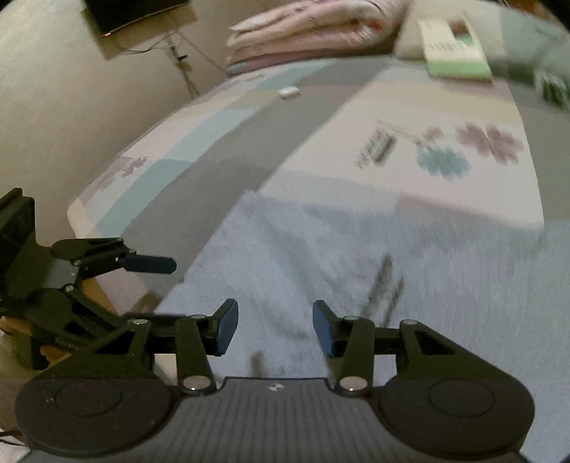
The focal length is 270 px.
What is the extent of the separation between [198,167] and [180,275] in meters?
0.262

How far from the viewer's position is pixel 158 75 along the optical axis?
1346 mm

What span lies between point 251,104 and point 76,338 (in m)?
0.684

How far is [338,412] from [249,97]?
2.695 ft

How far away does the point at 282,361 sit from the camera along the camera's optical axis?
185mm

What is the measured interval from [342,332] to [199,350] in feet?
0.173

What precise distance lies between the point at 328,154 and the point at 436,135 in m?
0.167

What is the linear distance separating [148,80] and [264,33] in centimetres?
90.5

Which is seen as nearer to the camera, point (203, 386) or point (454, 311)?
point (203, 386)

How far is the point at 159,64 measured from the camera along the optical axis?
4.317 ft

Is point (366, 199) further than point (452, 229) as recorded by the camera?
Yes

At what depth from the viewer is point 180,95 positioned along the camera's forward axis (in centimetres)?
151.9

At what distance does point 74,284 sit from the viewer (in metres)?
0.166

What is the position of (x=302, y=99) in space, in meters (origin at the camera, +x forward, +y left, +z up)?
(0.542, -0.057, 0.337)

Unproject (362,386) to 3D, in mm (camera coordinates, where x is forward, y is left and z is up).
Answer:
(54, -20, -34)

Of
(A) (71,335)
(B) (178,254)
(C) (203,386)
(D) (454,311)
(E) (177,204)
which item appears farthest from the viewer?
(E) (177,204)

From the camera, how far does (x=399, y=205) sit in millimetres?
253

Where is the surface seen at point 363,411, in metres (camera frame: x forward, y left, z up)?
(0.046, -0.018, -0.035)

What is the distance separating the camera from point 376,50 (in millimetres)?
685

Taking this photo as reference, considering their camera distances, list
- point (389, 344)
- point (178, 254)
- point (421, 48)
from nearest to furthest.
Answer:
point (389, 344) < point (178, 254) < point (421, 48)

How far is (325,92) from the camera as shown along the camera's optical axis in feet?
1.744

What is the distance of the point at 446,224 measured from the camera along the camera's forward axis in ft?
0.668

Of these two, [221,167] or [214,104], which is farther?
[214,104]
